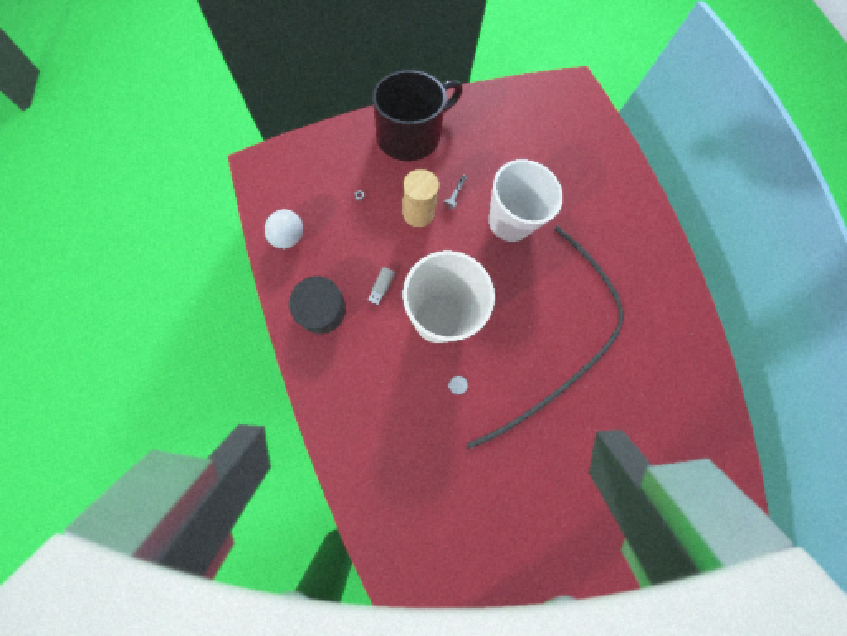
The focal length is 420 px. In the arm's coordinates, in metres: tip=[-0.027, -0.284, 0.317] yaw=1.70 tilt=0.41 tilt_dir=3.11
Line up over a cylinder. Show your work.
Cylinder: at (316, 305)
Where the gripper would land: (410, 412)
Offset right in the image ~ -0.096 m
Offset up in the image ~ 0.102 m
Image right, in the arm's axes = (cos(yaw), sin(yaw)) = (cos(1.70), sin(1.70)) = (-0.129, 0.992)
Image up, in the arm's axes = (-sin(yaw), cos(yaw)) = (-0.992, -0.129)
Move = offset right * image right + offset up * image up = -0.096 * (-0.129, 0.992) + 0.102 * (-0.992, -0.129) = (-0.089, -0.108) m
New position = tip + move = (-0.027, -0.284) + (-0.089, -0.108) = (-0.116, -0.392) m
Length of the move = sqrt((-0.089)**2 + (-0.108)**2) = 0.140 m
Lined up before the move (within 0.02 m)? 0.140 >= 0.02, so no
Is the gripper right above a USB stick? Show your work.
USB stick: at (381, 285)
Where the gripper would land: (410, 412)
Offset right in the image ~ -0.033 m
Offset up in the image ~ 0.130 m
Image right, in the arm's axes = (cos(yaw), sin(yaw)) = (cos(1.70), sin(1.70)) = (-0.129, 0.992)
Image up, in the arm's axes = (-sin(yaw), cos(yaw)) = (-0.992, -0.129)
Move = offset right * image right + offset up * image up = -0.033 * (-0.129, 0.992) + 0.130 * (-0.992, -0.129) = (-0.125, -0.050) m
New position = tip + move = (-0.027, -0.284) + (-0.125, -0.050) = (-0.152, -0.334) m
Length of the move = sqrt((-0.125)**2 + (-0.050)**2) = 0.135 m
Lined up (within 0.02 m)? 0.135 >= 0.02, so no
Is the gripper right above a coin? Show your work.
Coin: at (459, 385)
Where the gripper would land: (410, 412)
Offset right in the image ~ 0.050 m
Offset up in the image ~ 0.029 m
Image right, in the arm's axes = (cos(yaw), sin(yaw)) = (cos(1.70), sin(1.70)) = (-0.129, 0.992)
Image up, in the arm's axes = (-sin(yaw), cos(yaw)) = (-0.992, -0.129)
Move = offset right * image right + offset up * image up = 0.050 * (-0.129, 0.992) + 0.029 * (-0.992, -0.129) = (-0.035, 0.046) m
New position = tip + move = (-0.027, -0.284) + (-0.035, 0.046) = (-0.062, -0.238) m
Length of the move = sqrt((-0.035)**2 + 0.046**2) = 0.058 m
Lined up (within 0.02 m)? 0.058 >= 0.02, so no
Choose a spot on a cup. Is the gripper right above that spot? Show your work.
Cup: at (447, 297)
Where the gripper would land: (410, 412)
Offset right in the image ~ 0.037 m
Offset up in the image ~ 0.121 m
Image right, in the arm's axes = (cos(yaw), sin(yaw)) = (cos(1.70), sin(1.70)) = (-0.129, 0.992)
Image up, in the arm's axes = (-sin(yaw), cos(yaw)) = (-0.992, -0.129)
Move = offset right * image right + offset up * image up = 0.037 * (-0.129, 0.992) + 0.121 * (-0.992, -0.129) = (-0.125, 0.021) m
New position = tip + move = (-0.027, -0.284) + (-0.125, 0.021) = (-0.152, -0.263) m
Length of the move = sqrt((-0.125)**2 + 0.021**2) = 0.127 m
Lined up (within 0.02 m)? 0.127 >= 0.02, so no
